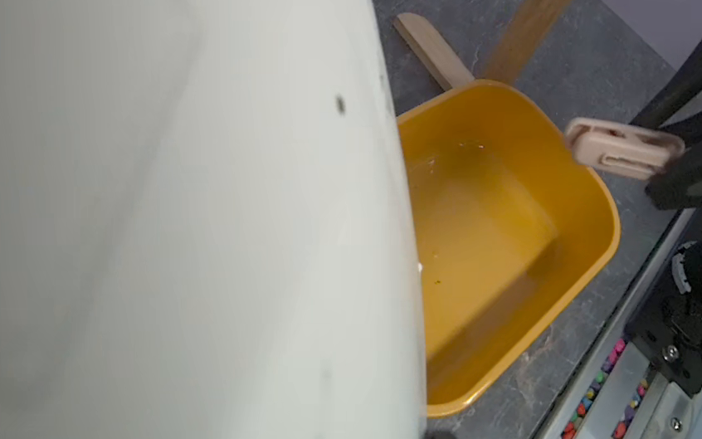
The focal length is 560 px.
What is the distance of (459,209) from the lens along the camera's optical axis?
44.8 cm

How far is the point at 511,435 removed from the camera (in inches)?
15.11

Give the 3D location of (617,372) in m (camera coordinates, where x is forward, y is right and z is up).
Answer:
(0.431, 0.209, -0.109)

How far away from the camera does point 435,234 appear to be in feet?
1.42

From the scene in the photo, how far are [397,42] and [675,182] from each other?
1.184ft

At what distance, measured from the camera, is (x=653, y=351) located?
436mm

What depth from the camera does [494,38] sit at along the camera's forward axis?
561mm

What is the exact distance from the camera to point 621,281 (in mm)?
464

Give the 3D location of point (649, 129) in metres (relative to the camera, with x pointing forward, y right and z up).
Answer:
(0.212, 0.120, 0.034)

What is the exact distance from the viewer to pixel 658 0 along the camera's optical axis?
2.112 feet

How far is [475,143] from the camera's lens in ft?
1.56

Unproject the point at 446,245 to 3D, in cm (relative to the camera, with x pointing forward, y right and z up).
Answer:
(43.0, 7.5, -1.7)

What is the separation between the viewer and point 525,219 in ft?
1.52
